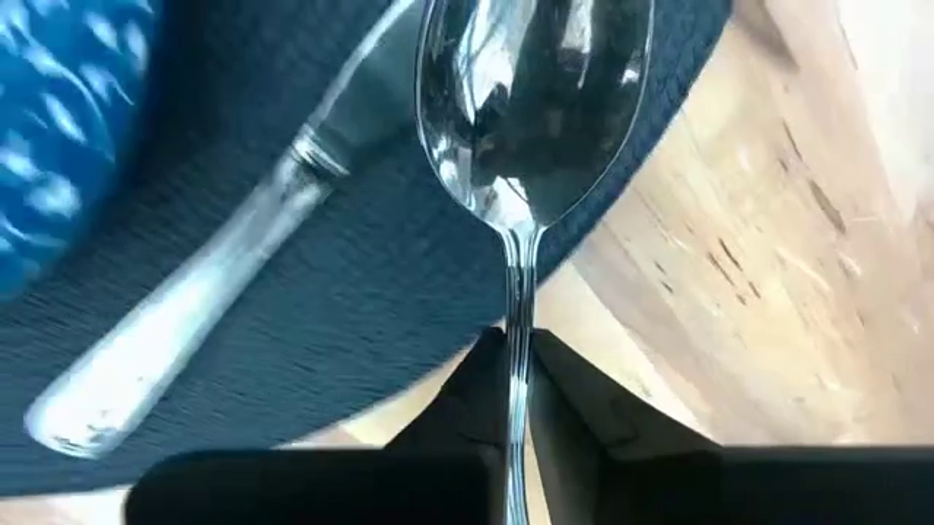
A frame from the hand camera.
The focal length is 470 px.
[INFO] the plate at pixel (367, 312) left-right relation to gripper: left
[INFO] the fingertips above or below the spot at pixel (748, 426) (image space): above
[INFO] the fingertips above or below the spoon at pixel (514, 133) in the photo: below
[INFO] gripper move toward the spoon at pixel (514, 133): left by 0.1 centimeters, then up by 4.7 centimeters, then forward by 0.8 centimeters
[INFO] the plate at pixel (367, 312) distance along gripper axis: 1.7 centimeters
